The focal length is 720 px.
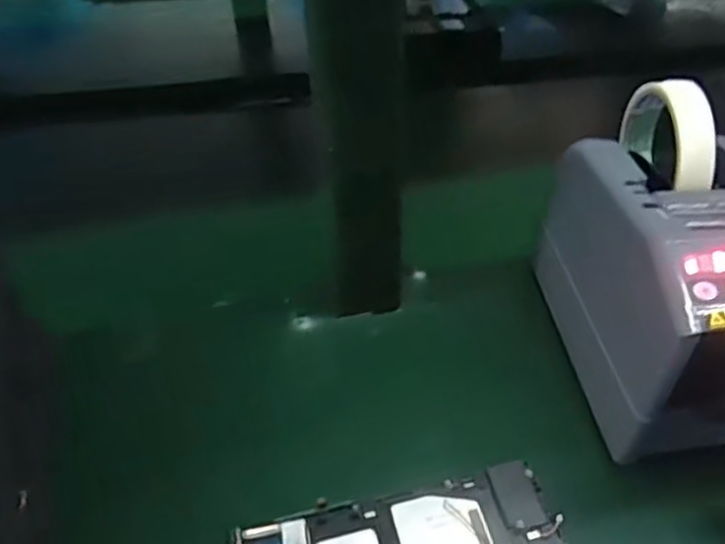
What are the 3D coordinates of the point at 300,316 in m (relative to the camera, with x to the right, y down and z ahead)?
(-0.037, 0.029, 0.476)

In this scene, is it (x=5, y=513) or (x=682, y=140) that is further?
(x=682, y=140)

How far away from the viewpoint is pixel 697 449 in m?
0.360

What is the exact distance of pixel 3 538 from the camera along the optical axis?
292mm

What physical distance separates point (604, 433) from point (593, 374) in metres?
0.034

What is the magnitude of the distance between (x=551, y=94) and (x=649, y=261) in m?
1.068

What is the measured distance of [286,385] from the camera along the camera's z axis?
439 mm

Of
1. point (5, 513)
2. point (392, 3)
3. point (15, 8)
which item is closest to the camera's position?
point (5, 513)

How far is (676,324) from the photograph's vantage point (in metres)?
0.300

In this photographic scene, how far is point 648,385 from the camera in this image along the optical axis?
330 millimetres

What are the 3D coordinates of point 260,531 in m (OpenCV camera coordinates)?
(-0.045, 0.118, 0.334)

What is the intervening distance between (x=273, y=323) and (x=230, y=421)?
77mm

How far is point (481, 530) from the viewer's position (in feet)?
1.079

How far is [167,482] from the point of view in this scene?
37.2 cm

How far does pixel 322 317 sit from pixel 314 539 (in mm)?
172

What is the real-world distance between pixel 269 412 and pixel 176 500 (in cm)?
7.4

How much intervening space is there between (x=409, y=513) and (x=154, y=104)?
2.111ft

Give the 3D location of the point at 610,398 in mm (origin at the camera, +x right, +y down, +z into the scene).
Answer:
(135, 69, 374)

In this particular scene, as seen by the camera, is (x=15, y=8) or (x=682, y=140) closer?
(x=682, y=140)

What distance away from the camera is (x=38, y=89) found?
130.2 cm

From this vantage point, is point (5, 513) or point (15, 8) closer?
point (5, 513)

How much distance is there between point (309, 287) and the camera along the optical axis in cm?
48.5

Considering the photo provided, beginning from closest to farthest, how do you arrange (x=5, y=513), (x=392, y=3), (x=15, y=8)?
(x=5, y=513), (x=392, y=3), (x=15, y=8)
